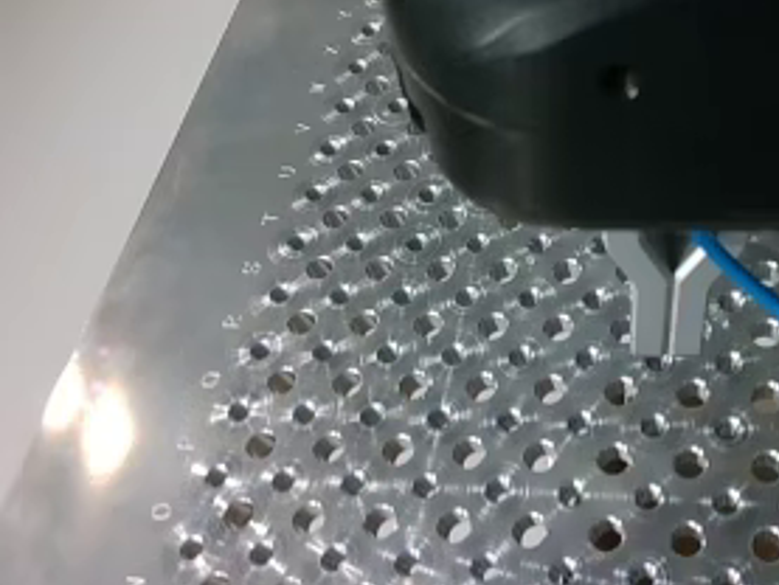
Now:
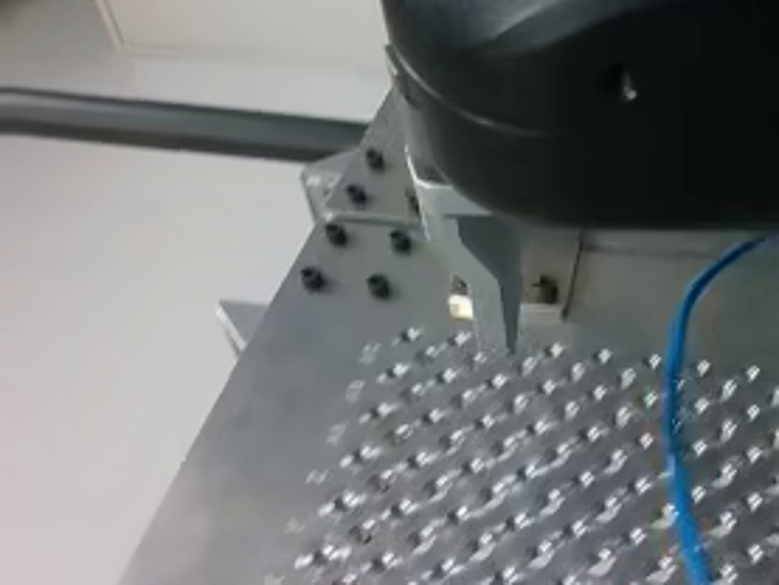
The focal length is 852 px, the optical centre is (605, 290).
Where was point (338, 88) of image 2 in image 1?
out of view
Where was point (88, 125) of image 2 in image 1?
out of view
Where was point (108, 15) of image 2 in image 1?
out of view
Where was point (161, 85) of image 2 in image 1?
out of view
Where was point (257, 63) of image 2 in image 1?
out of view
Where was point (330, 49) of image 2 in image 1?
out of view
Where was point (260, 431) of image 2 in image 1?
out of view
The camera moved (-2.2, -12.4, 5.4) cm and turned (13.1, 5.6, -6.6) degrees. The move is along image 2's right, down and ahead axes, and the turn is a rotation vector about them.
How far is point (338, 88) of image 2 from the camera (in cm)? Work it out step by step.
In image 1: out of view, so can't triangulate
Depth: about 169.3 cm
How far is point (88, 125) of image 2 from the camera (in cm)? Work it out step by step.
In image 1: out of view, so can't triangulate
Depth: about 51.4 cm
